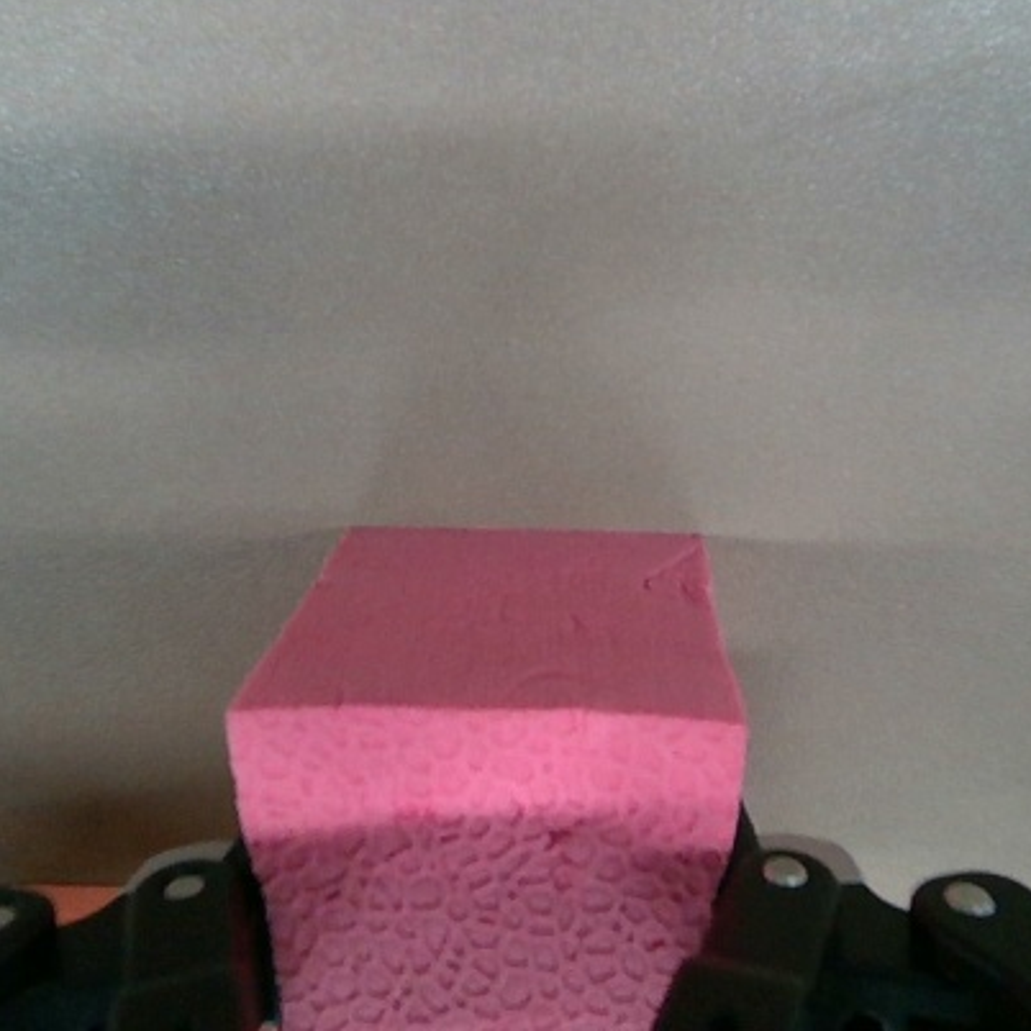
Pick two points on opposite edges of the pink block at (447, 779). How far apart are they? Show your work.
Physical size: about 5.6 cm
Edge pixels: (237, 779), (739, 779)
Size in pixels = 739 - 237 = 502 px
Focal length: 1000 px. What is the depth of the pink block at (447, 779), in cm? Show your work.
Depth = focal length * physical size / size in pixels = 1000 * 5.6 / 502 = 11.2 cm
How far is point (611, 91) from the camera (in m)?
0.143
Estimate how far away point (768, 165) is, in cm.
14.6
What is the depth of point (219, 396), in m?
0.157
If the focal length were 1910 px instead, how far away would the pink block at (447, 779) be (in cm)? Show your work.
Depth = focal length * physical size / size in pixels = 1910 * 5.6 / 502 = 21.3 cm
